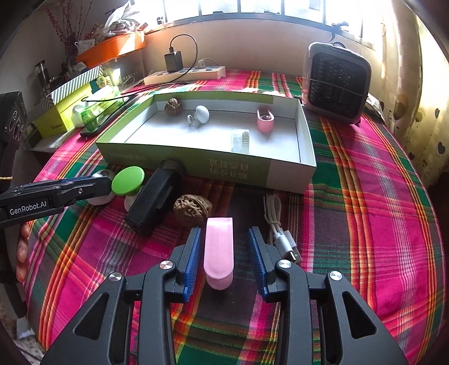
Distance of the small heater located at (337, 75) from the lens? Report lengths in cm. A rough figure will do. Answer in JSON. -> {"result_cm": 18}
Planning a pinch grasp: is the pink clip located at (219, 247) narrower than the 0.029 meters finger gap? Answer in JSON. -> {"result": true}
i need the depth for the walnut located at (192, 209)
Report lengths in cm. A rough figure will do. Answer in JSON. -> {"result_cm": 12}
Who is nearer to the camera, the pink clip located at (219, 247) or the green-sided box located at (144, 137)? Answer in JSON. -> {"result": "pink clip"}
